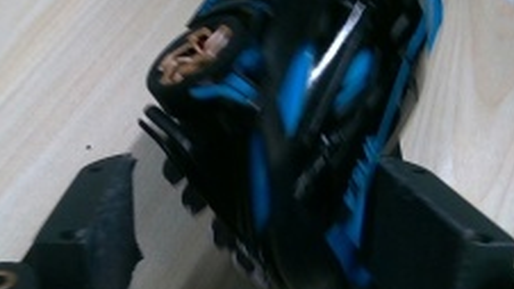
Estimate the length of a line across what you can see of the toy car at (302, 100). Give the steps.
Physical size ≈ 5.0 cm
Opposite edges: (148, 76), (406, 117)
Size in pixels = √((406 − 148)² + (117 − 76)²) = 261 px
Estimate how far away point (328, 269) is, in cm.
8.7
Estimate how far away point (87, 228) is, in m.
0.070
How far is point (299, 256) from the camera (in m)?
0.085
